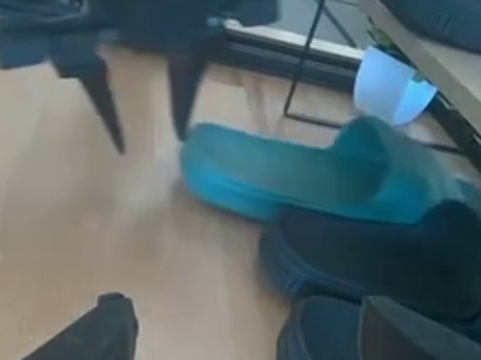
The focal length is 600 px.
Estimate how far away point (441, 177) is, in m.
0.452
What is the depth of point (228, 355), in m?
0.322
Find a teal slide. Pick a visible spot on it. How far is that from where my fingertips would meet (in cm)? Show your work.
Where the fingertips would meet: pixel (246, 342), depth ~ 10.9 cm
Teal slide: pixel (373, 177), depth ~ 46.9 cm
Forward = object depth - fingertip depth = 46.9 - 10.9 = 36.0 cm
Right of the fingertips ~ 13.6 cm
Down from the fingertips ~ -6.9 cm
Total distance = sqrt(forward**2 + right**2 + down**2) = sqrt(36.0**2 + 13.6**2 + (-6.9)**2) = 39.1 cm
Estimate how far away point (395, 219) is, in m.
0.422
